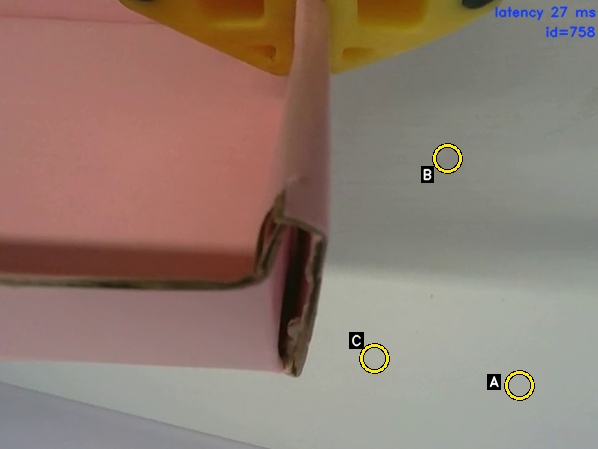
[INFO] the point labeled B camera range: 22.2 centimetres
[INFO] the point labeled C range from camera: 34.1 centimetres
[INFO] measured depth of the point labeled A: 30.5 centimetres
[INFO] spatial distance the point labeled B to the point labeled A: 18.2 centimetres
